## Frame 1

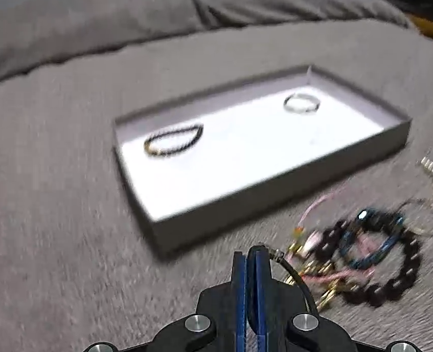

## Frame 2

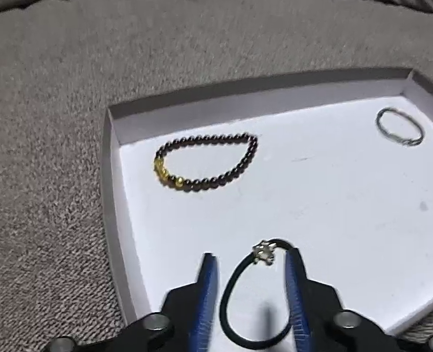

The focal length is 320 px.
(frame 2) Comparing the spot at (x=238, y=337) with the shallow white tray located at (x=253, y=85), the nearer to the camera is the spot at (x=238, y=337).
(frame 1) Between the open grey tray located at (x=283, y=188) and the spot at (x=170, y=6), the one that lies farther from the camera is the spot at (x=170, y=6).
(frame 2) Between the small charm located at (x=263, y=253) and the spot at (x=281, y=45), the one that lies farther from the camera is the spot at (x=281, y=45).
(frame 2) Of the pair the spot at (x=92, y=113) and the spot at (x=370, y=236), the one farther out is the spot at (x=92, y=113).
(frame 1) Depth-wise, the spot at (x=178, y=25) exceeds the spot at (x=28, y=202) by 42.8cm.
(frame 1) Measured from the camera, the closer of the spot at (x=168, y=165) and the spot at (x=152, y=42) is the spot at (x=168, y=165).
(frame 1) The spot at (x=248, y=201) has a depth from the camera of 24.2cm.
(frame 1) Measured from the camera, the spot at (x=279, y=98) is 41.8cm away.
